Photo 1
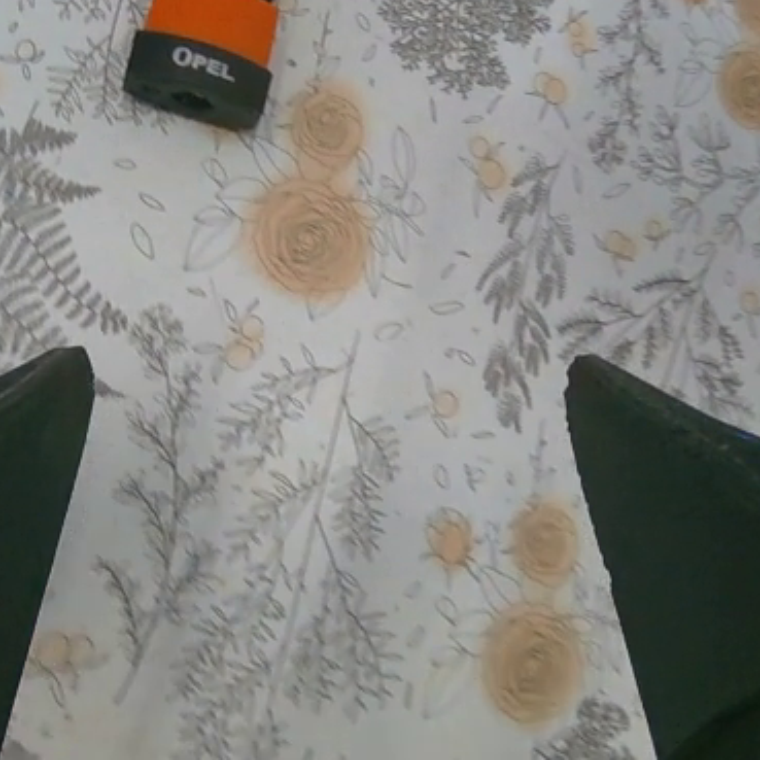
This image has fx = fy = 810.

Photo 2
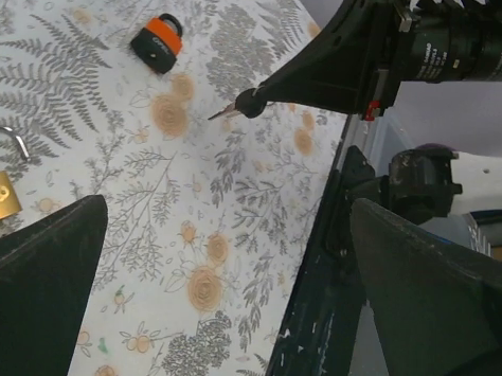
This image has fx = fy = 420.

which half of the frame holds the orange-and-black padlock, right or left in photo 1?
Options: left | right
left
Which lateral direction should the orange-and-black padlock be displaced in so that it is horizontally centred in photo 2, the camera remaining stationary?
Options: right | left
right
